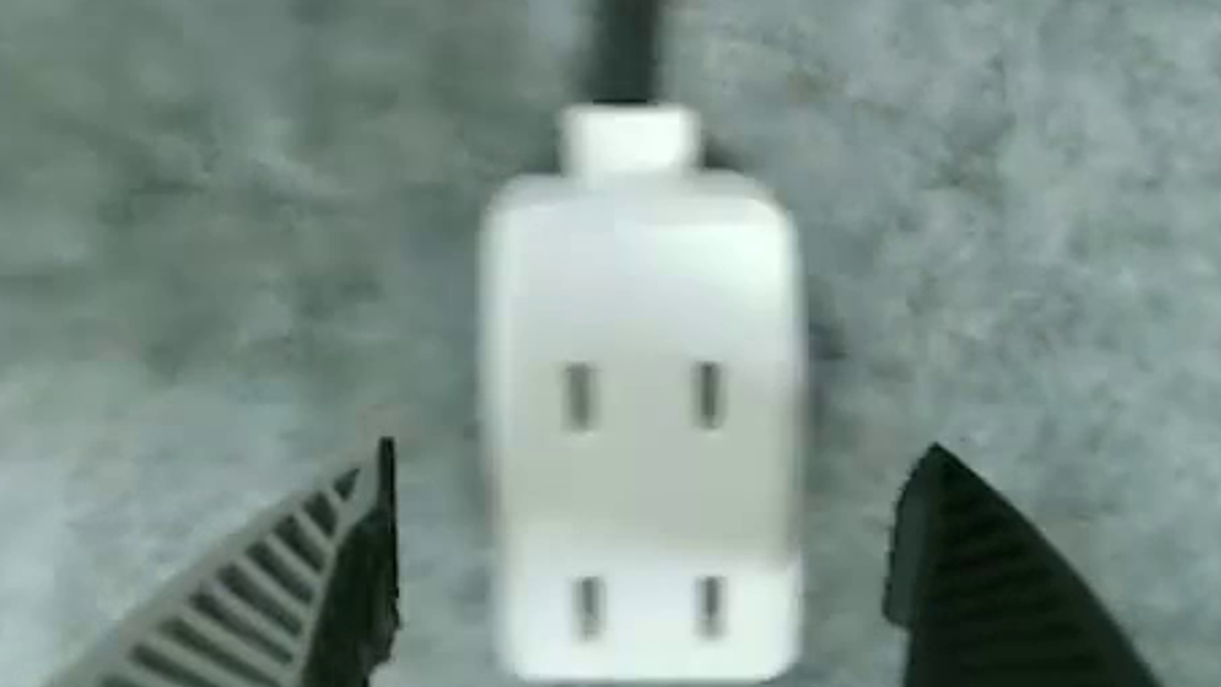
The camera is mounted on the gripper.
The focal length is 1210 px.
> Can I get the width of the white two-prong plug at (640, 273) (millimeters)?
33 mm.
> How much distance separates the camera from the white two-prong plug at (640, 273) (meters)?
0.122 m.
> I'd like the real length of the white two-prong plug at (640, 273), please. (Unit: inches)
2.4 in.
